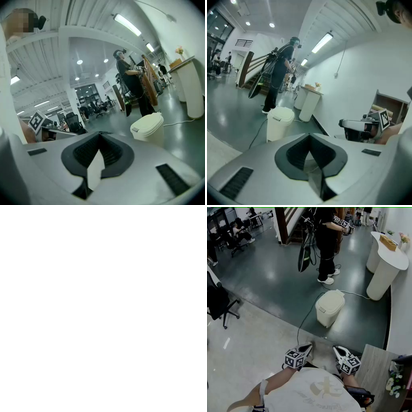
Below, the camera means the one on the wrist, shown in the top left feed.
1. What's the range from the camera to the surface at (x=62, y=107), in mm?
About 2729 millimeters.
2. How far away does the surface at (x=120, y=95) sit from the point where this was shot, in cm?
About 287.6 centimeters.
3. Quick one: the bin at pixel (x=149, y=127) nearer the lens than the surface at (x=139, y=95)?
Yes.
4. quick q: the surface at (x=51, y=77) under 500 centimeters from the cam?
Yes.
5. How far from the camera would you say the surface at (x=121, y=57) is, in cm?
About 94.8 centimeters.
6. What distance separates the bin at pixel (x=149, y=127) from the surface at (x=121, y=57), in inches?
About 46.1 inches.
